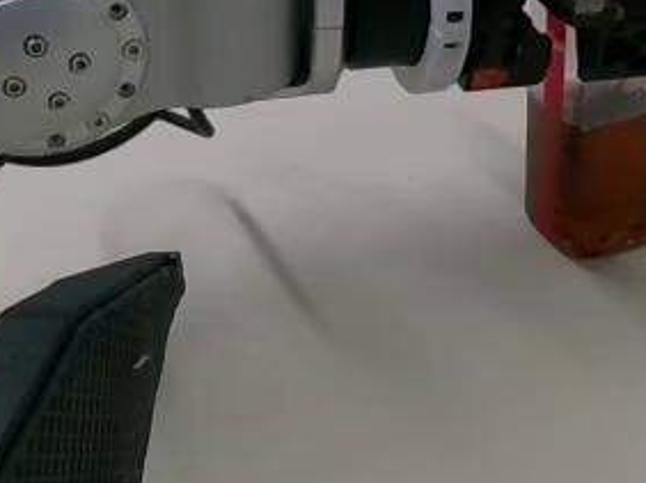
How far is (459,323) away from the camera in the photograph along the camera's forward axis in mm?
313

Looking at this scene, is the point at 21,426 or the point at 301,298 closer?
the point at 21,426

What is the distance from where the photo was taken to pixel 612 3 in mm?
263

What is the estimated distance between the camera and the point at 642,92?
1.017ft

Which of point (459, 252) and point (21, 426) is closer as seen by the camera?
point (21, 426)

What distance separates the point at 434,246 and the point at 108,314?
277mm

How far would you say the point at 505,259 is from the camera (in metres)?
0.341

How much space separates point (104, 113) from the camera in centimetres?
25.3

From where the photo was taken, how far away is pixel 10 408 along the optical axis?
69 mm

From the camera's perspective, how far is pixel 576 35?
0.892 ft

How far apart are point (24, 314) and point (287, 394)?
21.7 centimetres

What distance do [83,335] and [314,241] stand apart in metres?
0.287

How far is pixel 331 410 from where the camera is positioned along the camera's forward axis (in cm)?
28.5

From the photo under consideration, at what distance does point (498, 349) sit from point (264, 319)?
83 millimetres

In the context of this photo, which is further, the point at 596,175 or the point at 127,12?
the point at 596,175

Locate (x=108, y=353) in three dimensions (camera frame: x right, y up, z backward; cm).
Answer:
(-1.9, -1.0, -8.3)

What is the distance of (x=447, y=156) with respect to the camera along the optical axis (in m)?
0.407

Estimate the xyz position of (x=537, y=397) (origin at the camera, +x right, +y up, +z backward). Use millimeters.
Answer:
(67, -49, -282)

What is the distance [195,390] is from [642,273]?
16.5cm

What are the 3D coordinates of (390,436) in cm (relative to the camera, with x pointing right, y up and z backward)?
(2.1, -5.9, -27.5)

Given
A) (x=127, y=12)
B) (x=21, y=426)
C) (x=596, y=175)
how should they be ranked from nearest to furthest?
(x=21, y=426) < (x=127, y=12) < (x=596, y=175)

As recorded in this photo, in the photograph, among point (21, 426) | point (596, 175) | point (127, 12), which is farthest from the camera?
point (596, 175)

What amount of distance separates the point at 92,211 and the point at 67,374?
334 millimetres
